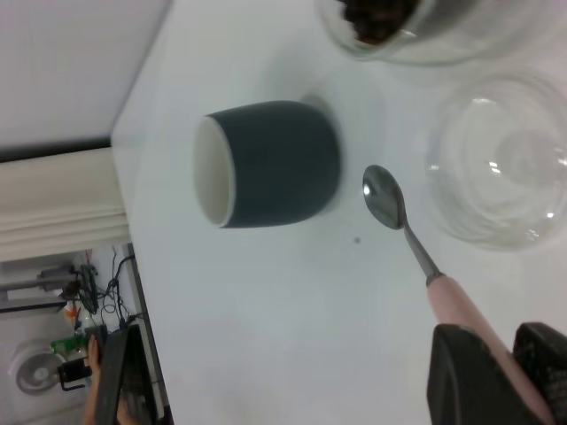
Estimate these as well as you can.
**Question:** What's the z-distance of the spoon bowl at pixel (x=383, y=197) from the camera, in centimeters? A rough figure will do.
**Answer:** Estimated at 21 cm.

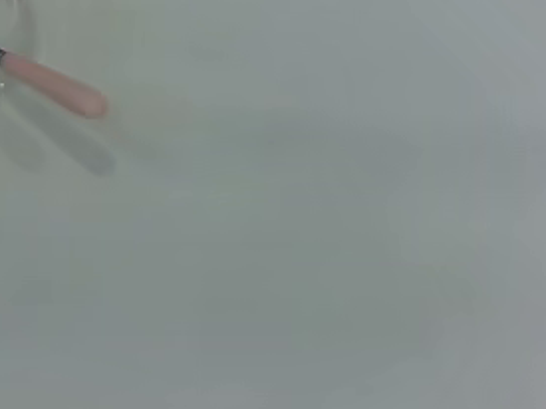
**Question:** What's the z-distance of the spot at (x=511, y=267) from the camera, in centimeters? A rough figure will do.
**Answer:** Estimated at 52 cm.

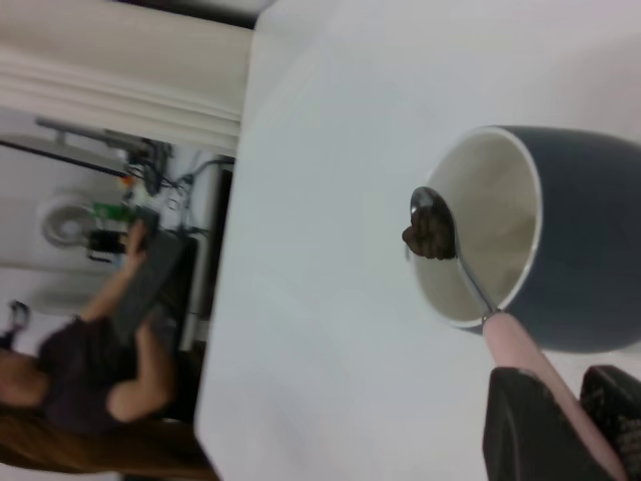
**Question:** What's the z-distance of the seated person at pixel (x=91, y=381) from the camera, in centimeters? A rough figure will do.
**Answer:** Estimated at 182 cm.

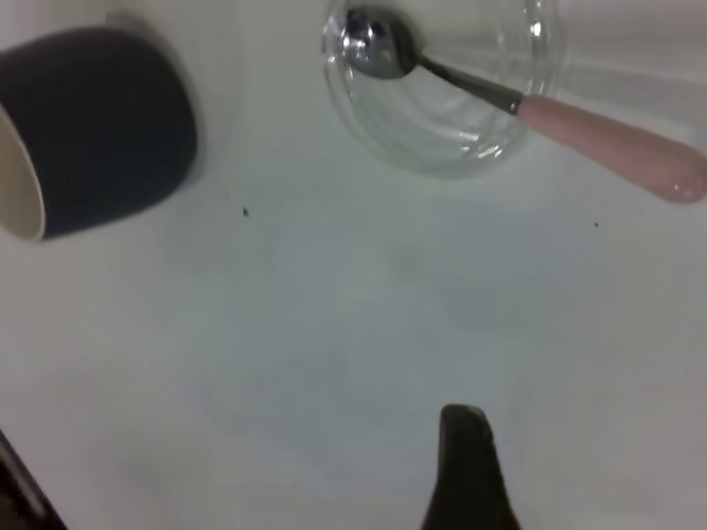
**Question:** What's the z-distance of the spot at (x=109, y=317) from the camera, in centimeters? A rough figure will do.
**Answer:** Estimated at 52 cm.

